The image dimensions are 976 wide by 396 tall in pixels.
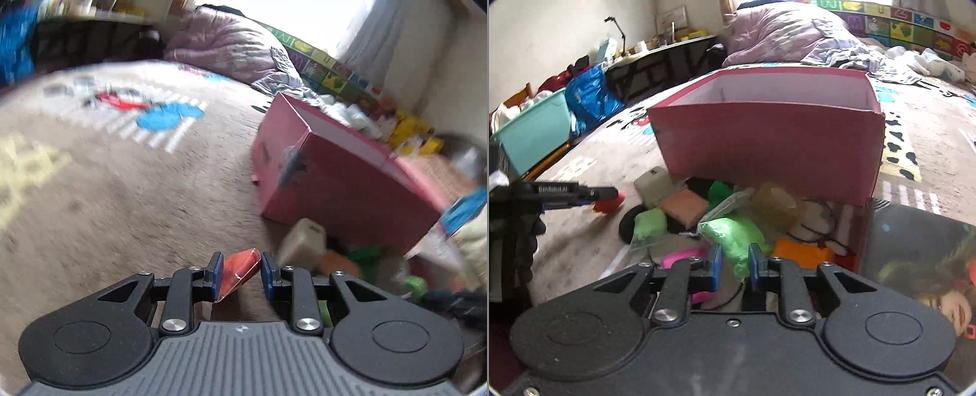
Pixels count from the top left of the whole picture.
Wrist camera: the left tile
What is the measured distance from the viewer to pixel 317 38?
1.297 metres

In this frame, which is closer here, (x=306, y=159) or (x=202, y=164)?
(x=306, y=159)

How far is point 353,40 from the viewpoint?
1.199 metres

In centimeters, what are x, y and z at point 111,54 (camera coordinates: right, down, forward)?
(-103.1, -117.2, 129.8)

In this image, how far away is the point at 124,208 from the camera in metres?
0.177

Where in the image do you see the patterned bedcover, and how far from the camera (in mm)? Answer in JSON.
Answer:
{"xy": [121, 182], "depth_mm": 199}

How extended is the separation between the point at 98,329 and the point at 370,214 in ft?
0.896

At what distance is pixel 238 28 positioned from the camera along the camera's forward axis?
95.4 cm

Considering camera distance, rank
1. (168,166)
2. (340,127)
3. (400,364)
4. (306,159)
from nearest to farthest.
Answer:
(400,364), (306,159), (168,166), (340,127)

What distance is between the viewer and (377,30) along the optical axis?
1112mm

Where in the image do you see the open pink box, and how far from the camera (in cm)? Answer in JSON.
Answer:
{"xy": [334, 182], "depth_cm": 21.5}

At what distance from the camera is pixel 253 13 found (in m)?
1.228

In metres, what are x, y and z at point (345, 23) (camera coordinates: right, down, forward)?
(0.783, -1.354, 1.185)

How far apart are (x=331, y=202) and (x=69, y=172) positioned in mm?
273

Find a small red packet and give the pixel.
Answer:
(243, 266)

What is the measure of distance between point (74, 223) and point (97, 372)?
5.79 inches

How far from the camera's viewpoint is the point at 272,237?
0.746ft

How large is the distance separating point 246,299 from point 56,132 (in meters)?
0.296

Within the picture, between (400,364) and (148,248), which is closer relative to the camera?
(400,364)

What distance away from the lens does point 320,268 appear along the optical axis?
199mm
